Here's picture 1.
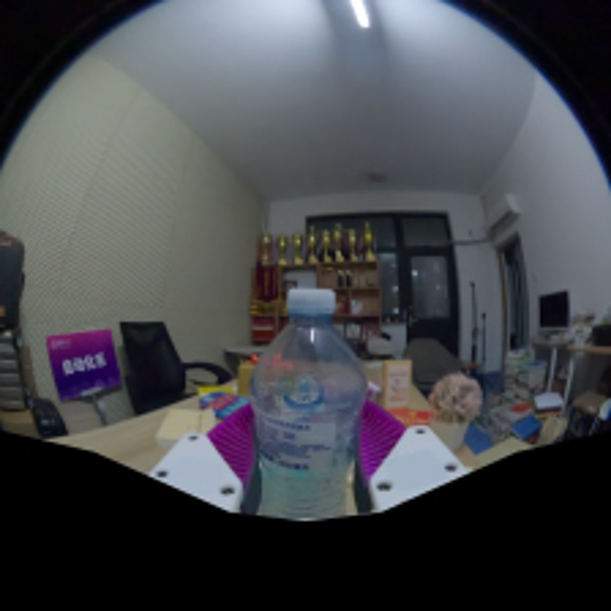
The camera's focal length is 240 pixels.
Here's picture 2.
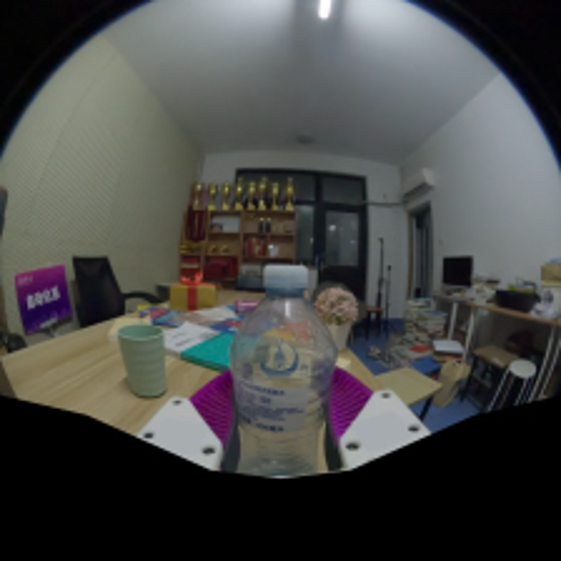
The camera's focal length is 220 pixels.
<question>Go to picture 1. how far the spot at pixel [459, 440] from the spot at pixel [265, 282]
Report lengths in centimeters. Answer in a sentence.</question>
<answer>Measured in 3D, the distance from the spot at pixel [459, 440] to the spot at pixel [265, 282] is 330 cm.</answer>
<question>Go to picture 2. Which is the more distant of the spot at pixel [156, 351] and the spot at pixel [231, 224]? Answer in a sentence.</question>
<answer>Of the spot at pixel [156, 351] and the spot at pixel [231, 224], the one sitting further away is the spot at pixel [231, 224].</answer>
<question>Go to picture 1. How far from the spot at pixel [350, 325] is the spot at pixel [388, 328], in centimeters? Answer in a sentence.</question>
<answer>The distance separating the spot at pixel [388, 328] and the spot at pixel [350, 325] is roughly 62 cm.</answer>
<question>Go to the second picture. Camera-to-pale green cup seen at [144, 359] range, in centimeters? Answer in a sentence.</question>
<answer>Seen from the camera, the pale green cup seen at [144, 359] lies at a depth of 24 cm.</answer>
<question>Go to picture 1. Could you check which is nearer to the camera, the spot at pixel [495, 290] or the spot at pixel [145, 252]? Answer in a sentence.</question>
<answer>In the depth comparison of the spot at pixel [495, 290] and the spot at pixel [145, 252], the closer one is the spot at pixel [145, 252].</answer>
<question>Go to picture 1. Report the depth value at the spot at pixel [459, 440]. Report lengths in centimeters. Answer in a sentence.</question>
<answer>The camera sees the spot at pixel [459, 440] at a depth of 33 cm.</answer>
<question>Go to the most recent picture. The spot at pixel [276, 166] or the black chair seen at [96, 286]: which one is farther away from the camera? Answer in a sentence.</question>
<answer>Between the spot at pixel [276, 166] and the black chair seen at [96, 286], the greater distance from the camera belongs to the spot at pixel [276, 166].</answer>
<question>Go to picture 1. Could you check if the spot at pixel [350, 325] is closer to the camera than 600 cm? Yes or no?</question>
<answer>yes</answer>
